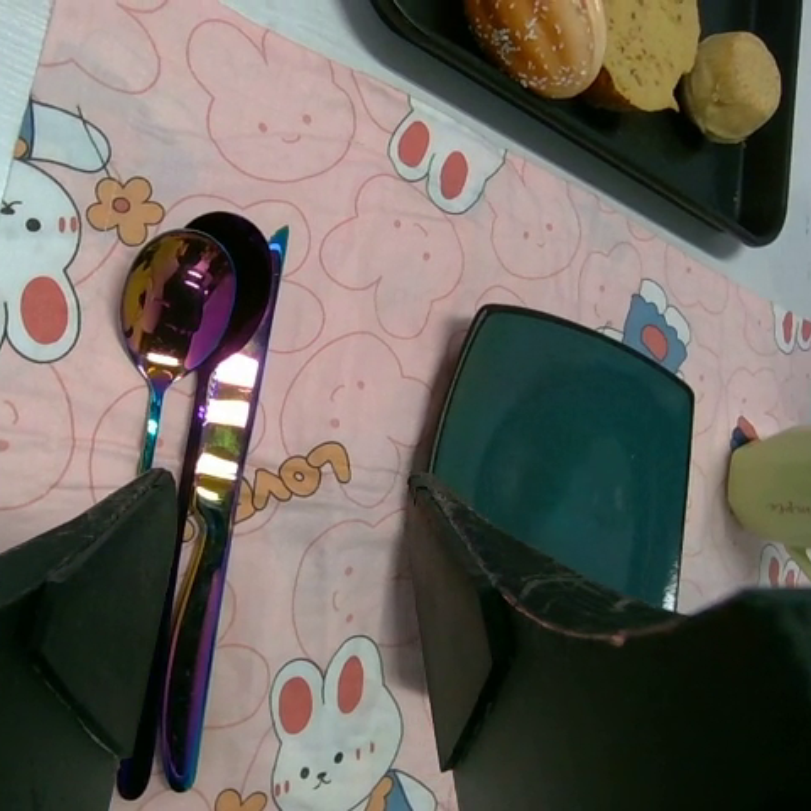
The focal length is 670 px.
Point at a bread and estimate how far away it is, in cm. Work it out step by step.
Position in the image: (546, 43)
Opposite edges: (482, 48), (604, 48)
Size in the image = 604 - 482 = 122 px
Real size ≈ 5.4 cm
Distance from the camera = focal length · real size / size in the image = 670 · 5.4 / 122 = 29.7 cm
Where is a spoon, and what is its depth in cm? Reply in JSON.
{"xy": [178, 296], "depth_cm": 22.1}
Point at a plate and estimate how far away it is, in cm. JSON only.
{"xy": [565, 429], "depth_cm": 32.8}
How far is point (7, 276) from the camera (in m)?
0.218
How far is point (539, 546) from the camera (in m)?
0.322
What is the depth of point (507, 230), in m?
0.334
